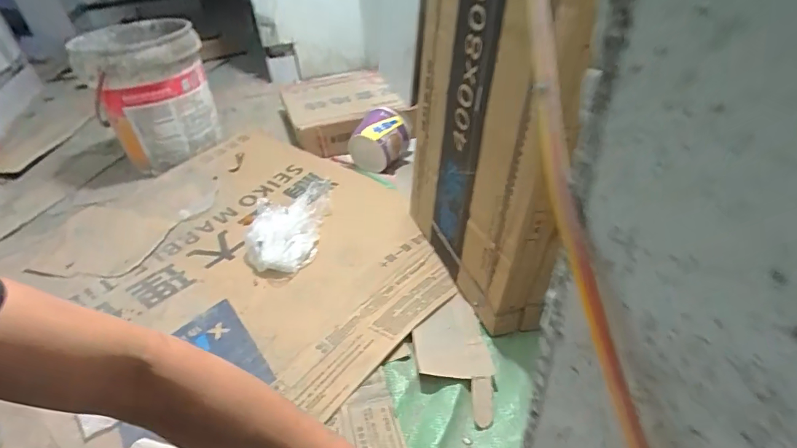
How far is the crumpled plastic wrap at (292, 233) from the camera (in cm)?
99.0
